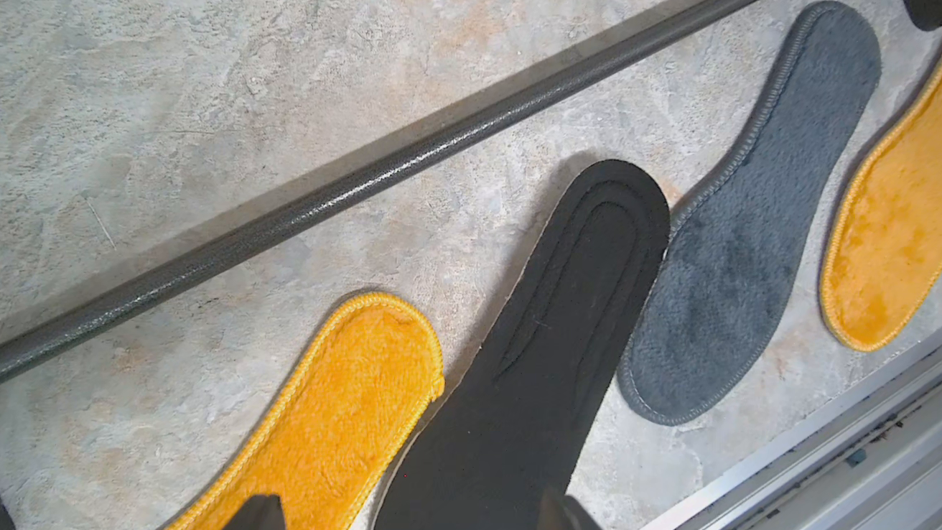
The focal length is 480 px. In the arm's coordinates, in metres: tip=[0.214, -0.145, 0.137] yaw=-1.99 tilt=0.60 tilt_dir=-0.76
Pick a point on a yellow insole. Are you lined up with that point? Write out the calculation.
Yellow insole: at (340, 421)
Where the gripper would land if lowered straight down: (354, 386)
Gap right in the picture ≈ -0.006 m
Gap up in the picture ≈ -0.014 m
Picture right, in the arm's axes = (cos(yaw), sin(yaw)) = (cos(-1.99), sin(-1.99)) = (-0.407, -0.913)
Picture up, in the arm's axes = (-sin(yaw), cos(yaw)) = (0.913, -0.407)
Move = gap right × picture right + gap up × picture up = -0.006 × (-0.407, -0.913) + (-0.014) × (0.913, -0.407) = (-0.010, 0.011) m
Target = tip + move = (0.214, -0.145) + (-0.010, 0.011) = (0.204, -0.134) m
Length of the move = √((-0.010)² + 0.011²) = 0.015 m
Lined up (within 0.02 m)? 0.015 < 0.02, so yes
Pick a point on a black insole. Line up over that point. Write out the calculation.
Black insole: at (525, 385)
Where the gripper would land if lowered straight down: (354, 386)
Gap right in the picture ≈ 0.082 m
Gap up in the picture ≈ -0.003 m
Picture right, in the arm's axes = (cos(yaw), sin(yaw)) = (cos(-1.99), sin(-1.99)) = (-0.407, -0.913)
Picture up, in the arm's axes = (-sin(yaw), cos(yaw)) = (0.913, -0.407)
Move = gap right × picture right + gap up × picture up = 0.082 × (-0.407, -0.913) + (-0.003) × (0.913, -0.407) = (-0.036, -0.074) m
Target = tip + move = (0.214, -0.145) + (-0.036, -0.074) = (0.178, -0.219) m
Length of the move = √((-0.036)² + (-0.074)²) = 0.082 m
Already lined up (within 0.02 m)? 0.082 ≥ 0.02, so no
